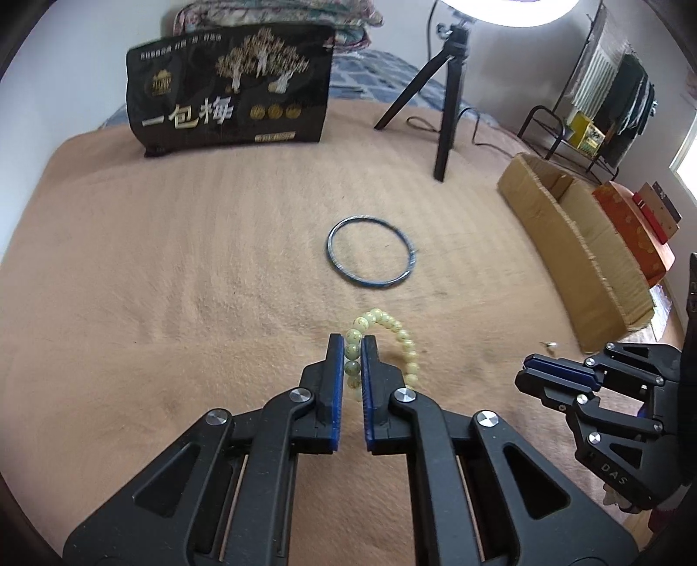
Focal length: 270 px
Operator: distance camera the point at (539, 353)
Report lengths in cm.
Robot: About 18.1 centimeters
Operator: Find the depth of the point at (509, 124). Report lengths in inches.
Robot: About 63.9 inches
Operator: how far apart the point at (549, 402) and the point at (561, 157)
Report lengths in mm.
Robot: About 2701 millimeters
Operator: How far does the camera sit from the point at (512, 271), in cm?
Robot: About 22.9 centimeters
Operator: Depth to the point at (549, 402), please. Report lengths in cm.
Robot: About 11.1 centimeters
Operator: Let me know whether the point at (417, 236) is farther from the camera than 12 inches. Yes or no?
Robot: No
